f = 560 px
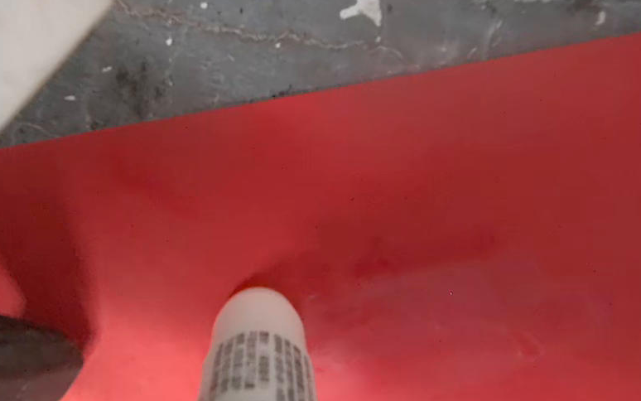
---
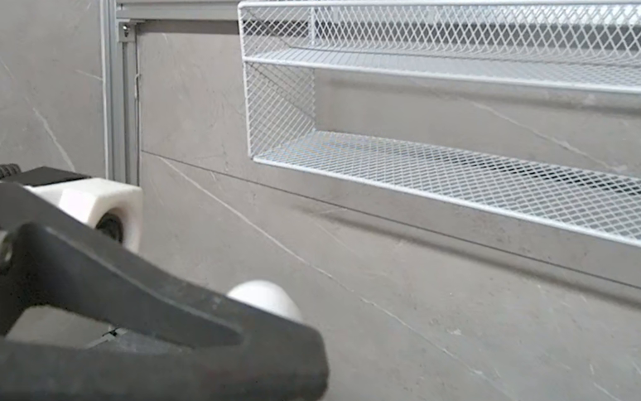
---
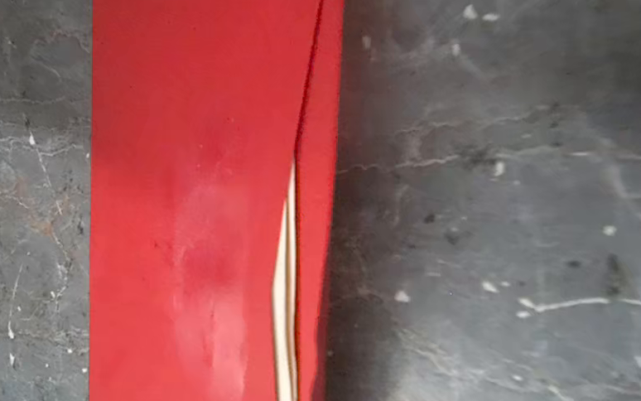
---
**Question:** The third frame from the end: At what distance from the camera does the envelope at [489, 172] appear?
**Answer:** Its depth is about 155 millimetres.

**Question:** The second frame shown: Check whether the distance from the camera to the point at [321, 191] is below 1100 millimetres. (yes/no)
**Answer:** yes

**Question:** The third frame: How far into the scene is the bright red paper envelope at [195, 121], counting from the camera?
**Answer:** The bright red paper envelope at [195, 121] sits about 206 millimetres away.

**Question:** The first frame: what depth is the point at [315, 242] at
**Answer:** Maybe 150 millimetres.

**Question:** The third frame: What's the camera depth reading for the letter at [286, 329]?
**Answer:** I'd say 203 millimetres.

